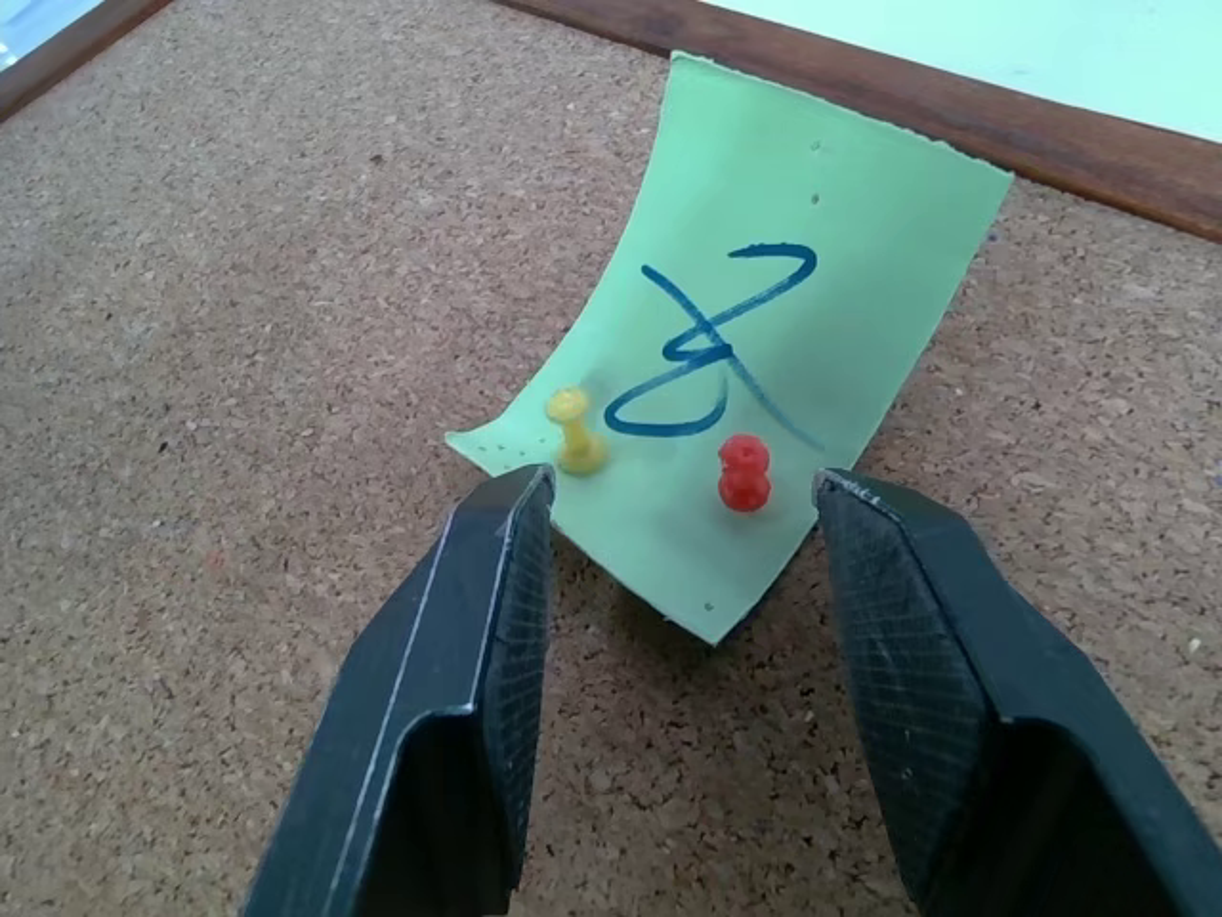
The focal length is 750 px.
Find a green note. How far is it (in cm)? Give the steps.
Location: (766, 363)
Opposite edges: (589, 554), (852, 113)
Size in the image = sqrt((852 - 589)^2 + (554 - 113)^2) = 513 px
Actual size ≈ 8.0 cm
Distance = focal length * actual size / size in the image = 750 * 8.0 / 513 = 11.7 cm
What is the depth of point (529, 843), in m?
0.097
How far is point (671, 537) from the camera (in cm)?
11.4
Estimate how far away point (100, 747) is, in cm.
11.3
